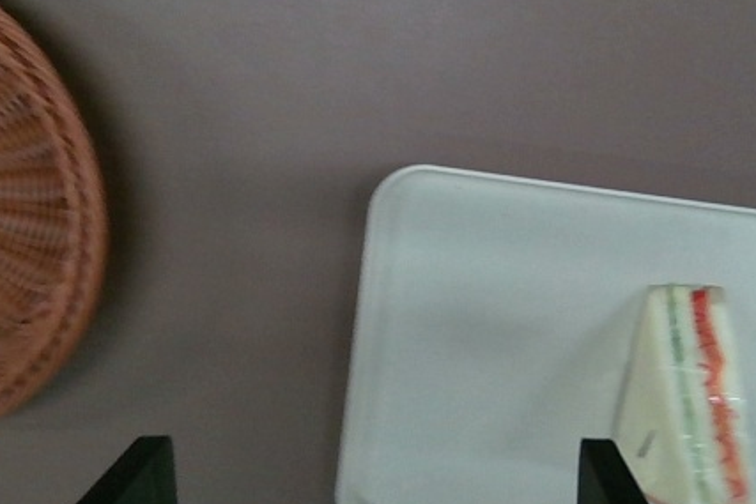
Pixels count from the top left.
- Is the gripper pointing at the tray at (482, 361) tightly enough, meaning within 4.8 cm?
a: Yes b: No
- b: No
- How far forward of the tool tip is the tray at (482, 361), along the tool axis?
a: 13 cm b: 29 cm c: 43 cm d: 19 cm
- b: 29 cm
